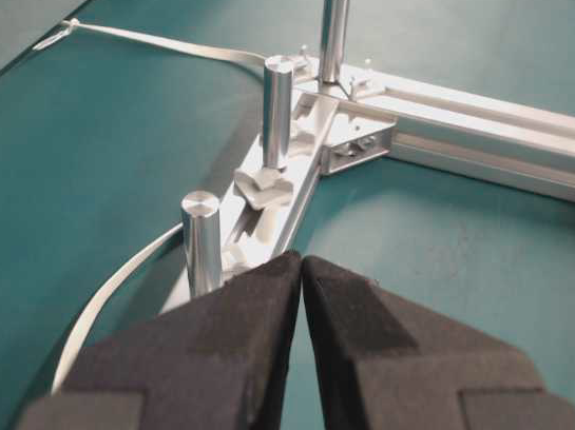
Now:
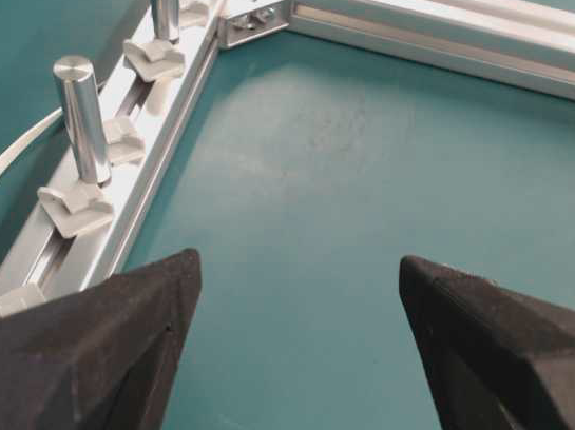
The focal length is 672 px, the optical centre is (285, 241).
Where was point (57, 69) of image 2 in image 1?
[185, 204]
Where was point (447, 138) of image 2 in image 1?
[556, 267]
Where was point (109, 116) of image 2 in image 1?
[222, 244]
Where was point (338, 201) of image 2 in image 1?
hidden
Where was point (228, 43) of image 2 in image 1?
[329, 170]
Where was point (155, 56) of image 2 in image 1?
[265, 184]
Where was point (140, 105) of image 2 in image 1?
[249, 233]
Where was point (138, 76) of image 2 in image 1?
[247, 204]
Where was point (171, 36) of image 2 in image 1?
[279, 164]
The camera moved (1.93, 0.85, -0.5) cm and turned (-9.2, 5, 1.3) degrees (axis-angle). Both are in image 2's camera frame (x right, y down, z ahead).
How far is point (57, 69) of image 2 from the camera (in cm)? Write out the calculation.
Match in image 1: (185, 204)
Lens distortion: small
Without the rotation = (185, 204) rotated by (9.2, -5, -1.3) degrees = (119, 95)
Parallax in x = 119 - 57 = 62 px
Pixels from centre = 119 - 285 = -166 px
Depth = (focal length · move right - pixels from centre · move ahead) / parallax = (672 · 1.93 - (-166) · (-0.5)) / 62 = (1296.96 - 83) / 62 = 1213.96 / 62 = 19.6 cm
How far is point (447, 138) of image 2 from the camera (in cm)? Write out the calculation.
Match in image 1: (556, 267)
Lens distortion: small
Without the rotation = (556, 267) rotated by (9.2, -5, -1.3) degrees = (491, 154)
Parallax in x = 491 - 447 = 44 px
Pixels from centre = 491 - 285 = 206 px
Depth = (focal length · move right - pixels from centre · move ahead) / parallax = (672 · 1.93 - 206 · (-0.5)) / 44 = (1296.96 - (-103)) / 44 = 1399.96 / 44 = 31.8 cm
